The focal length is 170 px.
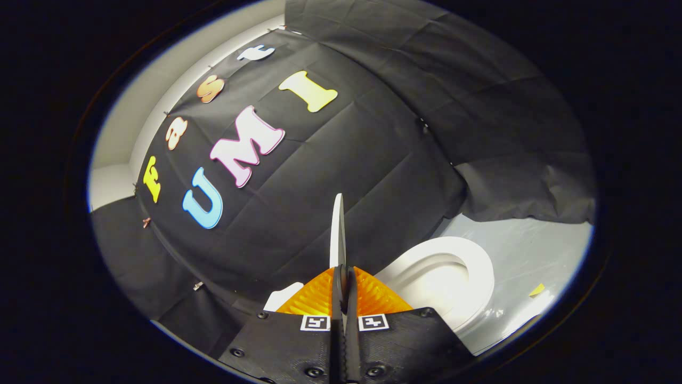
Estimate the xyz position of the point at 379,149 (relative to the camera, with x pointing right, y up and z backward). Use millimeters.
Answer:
(141, 246, -714)

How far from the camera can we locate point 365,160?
719 millimetres

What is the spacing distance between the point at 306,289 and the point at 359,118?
75.9cm

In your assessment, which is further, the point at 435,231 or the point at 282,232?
the point at 435,231

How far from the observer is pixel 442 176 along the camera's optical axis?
2.549ft

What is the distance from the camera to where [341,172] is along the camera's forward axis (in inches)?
28.45

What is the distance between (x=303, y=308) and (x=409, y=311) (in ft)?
0.180

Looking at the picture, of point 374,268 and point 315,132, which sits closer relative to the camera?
point 315,132

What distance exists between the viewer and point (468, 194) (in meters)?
0.819

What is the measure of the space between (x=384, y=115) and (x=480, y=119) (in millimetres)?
427

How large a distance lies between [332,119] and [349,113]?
0.262 feet

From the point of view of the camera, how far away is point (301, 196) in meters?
0.735

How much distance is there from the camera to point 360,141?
27.70 inches

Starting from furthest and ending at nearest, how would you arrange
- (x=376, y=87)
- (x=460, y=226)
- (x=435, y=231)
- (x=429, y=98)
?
(x=435, y=231) → (x=460, y=226) → (x=376, y=87) → (x=429, y=98)

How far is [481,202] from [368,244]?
64.4cm

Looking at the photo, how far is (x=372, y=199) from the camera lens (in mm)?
747

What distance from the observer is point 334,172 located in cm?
72.1

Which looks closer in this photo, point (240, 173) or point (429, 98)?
point (429, 98)

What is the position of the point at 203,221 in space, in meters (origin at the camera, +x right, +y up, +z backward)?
(-0.819, -0.145, -0.753)

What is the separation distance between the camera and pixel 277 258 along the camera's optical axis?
2.607ft

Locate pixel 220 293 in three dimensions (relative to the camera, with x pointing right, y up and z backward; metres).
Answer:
(-0.873, -0.751, -0.803)

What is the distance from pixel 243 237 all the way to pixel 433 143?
110.3 cm

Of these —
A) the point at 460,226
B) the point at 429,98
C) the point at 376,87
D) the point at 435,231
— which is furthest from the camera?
the point at 435,231
